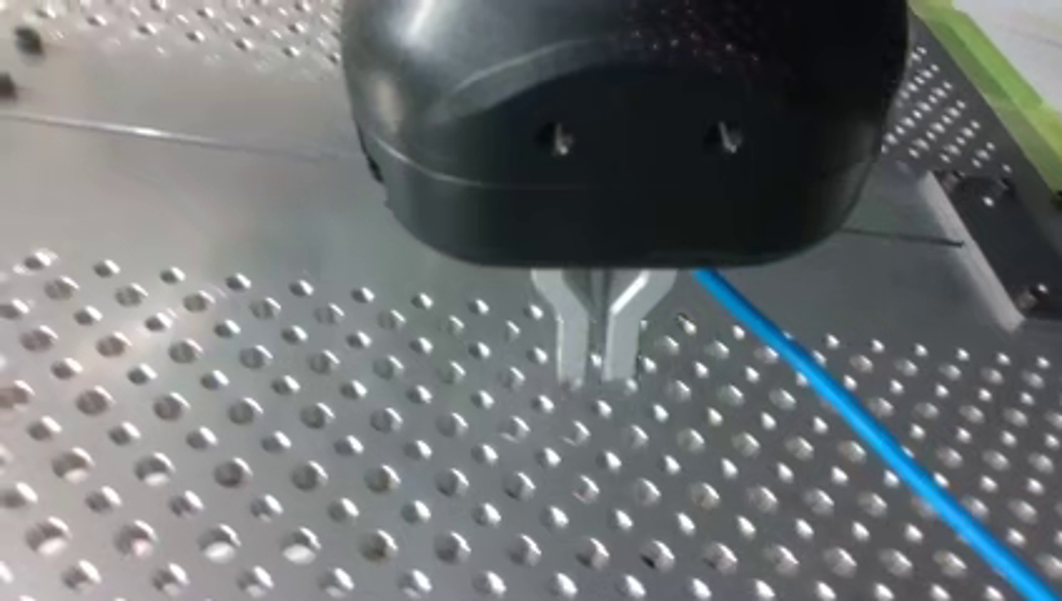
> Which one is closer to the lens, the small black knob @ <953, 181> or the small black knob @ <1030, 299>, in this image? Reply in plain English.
I'd say the small black knob @ <1030, 299>.
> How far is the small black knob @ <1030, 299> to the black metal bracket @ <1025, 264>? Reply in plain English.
I get 3.2 centimeters.
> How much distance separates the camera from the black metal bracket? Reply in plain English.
The depth is 36.0 centimeters.
